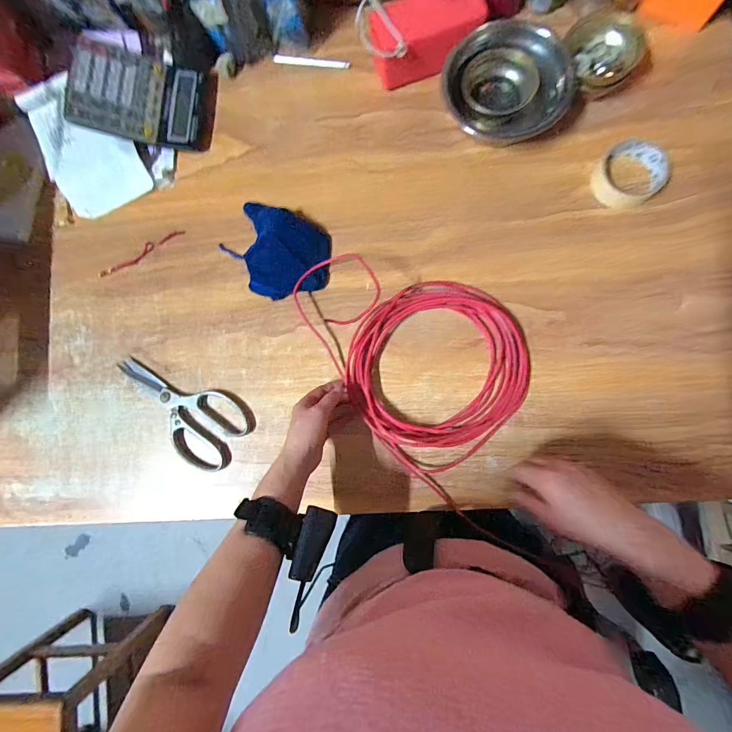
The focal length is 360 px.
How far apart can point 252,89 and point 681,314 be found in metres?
0.724

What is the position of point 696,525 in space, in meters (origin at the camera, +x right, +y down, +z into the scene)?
(1.009, 0.486, 1.102)

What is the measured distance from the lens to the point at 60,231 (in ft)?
1.925

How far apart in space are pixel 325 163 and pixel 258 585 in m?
0.568

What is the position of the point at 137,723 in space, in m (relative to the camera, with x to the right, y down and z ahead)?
(-0.147, 0.230, 0.232)

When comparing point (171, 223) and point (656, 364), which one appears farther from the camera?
point (171, 223)

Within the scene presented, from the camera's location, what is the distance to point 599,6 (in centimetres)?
53.1

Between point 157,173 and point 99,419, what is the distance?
15.48 inches

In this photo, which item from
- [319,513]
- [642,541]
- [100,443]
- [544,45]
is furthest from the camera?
[100,443]

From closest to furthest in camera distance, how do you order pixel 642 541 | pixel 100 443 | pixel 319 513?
pixel 642 541, pixel 319 513, pixel 100 443

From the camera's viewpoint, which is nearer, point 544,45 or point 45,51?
point 544,45

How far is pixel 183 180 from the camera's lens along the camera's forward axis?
0.573 meters

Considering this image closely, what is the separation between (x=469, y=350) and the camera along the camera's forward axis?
0.501 meters

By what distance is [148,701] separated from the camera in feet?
0.802

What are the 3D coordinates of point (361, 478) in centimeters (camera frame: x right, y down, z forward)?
(-0.6, 15.6, 50.1)

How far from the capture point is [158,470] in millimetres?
522

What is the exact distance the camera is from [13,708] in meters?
1.068

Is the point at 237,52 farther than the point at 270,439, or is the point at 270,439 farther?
the point at 237,52

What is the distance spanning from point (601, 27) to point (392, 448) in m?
0.642

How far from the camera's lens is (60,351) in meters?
0.561

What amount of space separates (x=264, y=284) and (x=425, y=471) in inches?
13.71

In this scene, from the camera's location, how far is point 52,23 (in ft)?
1.913

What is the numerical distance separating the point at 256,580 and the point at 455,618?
18.5 cm
